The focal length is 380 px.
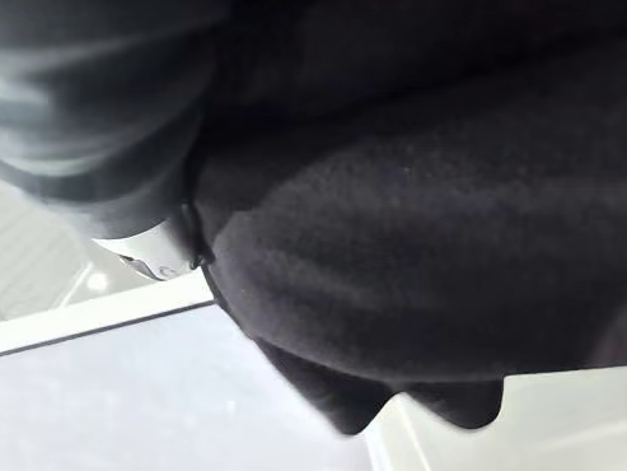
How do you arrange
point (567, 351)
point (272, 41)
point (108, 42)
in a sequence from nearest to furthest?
point (108, 42) < point (272, 41) < point (567, 351)

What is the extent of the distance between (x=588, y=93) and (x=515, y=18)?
0.67 inches

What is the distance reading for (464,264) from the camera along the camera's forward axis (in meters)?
0.081

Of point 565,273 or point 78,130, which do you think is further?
point 565,273

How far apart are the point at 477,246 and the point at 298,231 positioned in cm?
3.6

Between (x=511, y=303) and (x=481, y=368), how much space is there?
0.066ft

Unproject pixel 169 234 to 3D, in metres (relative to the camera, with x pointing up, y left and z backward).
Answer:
(0.000, 0.032, -0.083)

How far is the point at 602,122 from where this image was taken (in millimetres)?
67

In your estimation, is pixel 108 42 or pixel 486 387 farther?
pixel 486 387

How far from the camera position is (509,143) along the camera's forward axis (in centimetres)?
7.0

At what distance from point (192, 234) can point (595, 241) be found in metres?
0.084

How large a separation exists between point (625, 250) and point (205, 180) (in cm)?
8.4

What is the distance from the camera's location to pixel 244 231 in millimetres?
78

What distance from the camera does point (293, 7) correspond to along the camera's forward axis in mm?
64

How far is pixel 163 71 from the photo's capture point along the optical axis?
0.174 feet

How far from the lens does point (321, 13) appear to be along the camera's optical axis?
65 millimetres

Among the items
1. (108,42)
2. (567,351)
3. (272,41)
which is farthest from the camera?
(567,351)

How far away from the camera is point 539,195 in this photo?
7.5 cm

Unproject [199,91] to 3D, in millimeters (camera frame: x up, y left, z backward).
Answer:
(24, 19, -63)

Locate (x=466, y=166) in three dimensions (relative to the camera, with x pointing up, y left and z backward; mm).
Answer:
(13, -28, -73)

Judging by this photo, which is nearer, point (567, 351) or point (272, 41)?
point (272, 41)

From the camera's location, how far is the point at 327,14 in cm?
6.5
